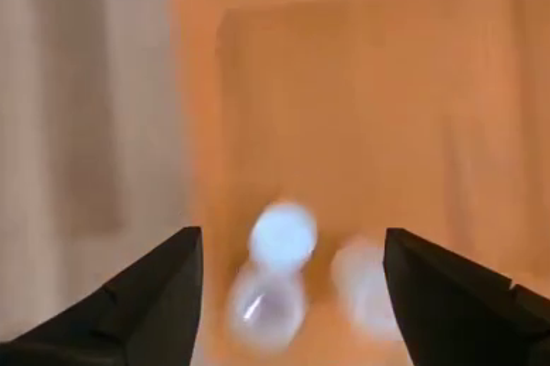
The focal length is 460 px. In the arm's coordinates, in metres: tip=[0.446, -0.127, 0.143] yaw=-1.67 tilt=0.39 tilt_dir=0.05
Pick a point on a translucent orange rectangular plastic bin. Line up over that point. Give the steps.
Translucent orange rectangular plastic bin: at (420, 93)
Spot straight below the gripper: (294, 217)
Offset right in the picture ≈ 0.069 m
Offset up in the picture ≈ 0.062 m
Picture right, in the arm's axes = (cos(yaw), sin(yaw)) = (cos(-1.67), sin(-1.67)) = (-0.099, -0.995)
Picture up, in the arm's axes = (-sin(yaw), cos(yaw)) = (0.995, -0.099)
Move = offset right * picture right + offset up * picture up = 0.069 * (-0.099, -0.995) + 0.062 * (0.995, -0.099) = (0.055, -0.075) m
Target = tip + move = (0.446, -0.127) + (0.055, -0.075) = (0.501, -0.202) m
Length of the move = sqrt(0.055^2 + (-0.075)^2) = 0.093 m
Lined up before the move (within 0.02 m)? 0.093 >= 0.02, so no
